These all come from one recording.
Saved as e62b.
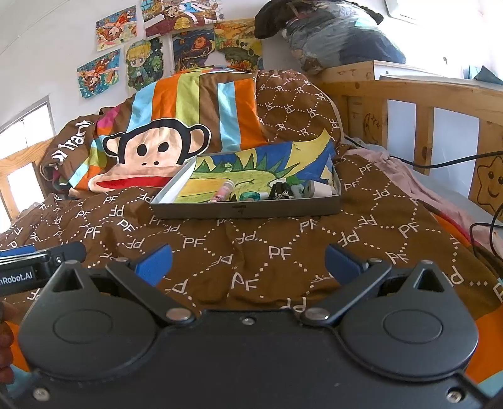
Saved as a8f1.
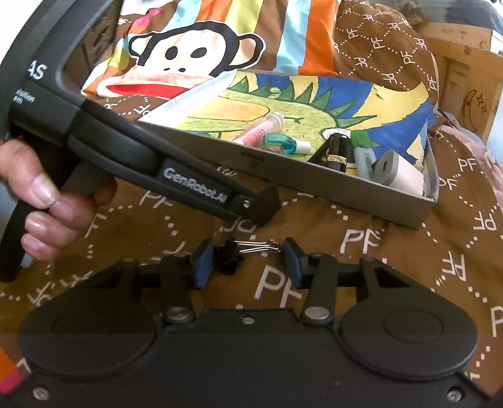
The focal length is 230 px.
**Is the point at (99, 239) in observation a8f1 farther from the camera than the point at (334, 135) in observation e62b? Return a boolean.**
False

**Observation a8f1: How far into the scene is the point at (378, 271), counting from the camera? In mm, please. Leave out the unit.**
82

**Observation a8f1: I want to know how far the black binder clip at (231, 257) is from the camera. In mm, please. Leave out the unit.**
143

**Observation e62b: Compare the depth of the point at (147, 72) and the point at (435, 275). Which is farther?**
point at (147, 72)

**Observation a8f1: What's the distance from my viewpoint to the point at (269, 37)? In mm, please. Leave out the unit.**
523

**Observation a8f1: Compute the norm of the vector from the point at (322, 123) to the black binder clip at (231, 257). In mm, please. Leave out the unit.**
297

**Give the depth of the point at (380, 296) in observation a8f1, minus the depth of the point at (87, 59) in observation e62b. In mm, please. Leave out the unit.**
-1741

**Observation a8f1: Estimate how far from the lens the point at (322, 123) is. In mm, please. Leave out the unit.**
356

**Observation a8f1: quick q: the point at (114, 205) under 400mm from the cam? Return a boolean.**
True

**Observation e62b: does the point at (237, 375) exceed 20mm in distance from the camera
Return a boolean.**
True

